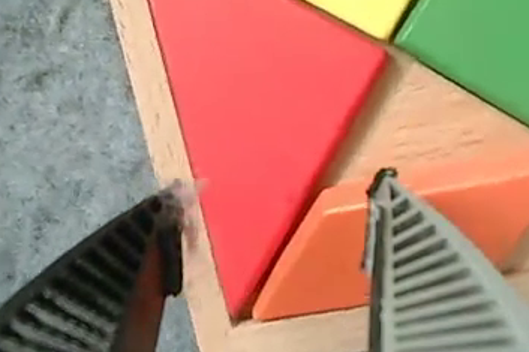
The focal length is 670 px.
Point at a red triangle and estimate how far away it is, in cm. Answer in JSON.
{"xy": [258, 92], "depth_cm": 15.1}
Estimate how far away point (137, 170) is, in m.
0.171
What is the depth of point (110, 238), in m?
0.112
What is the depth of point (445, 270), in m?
0.098
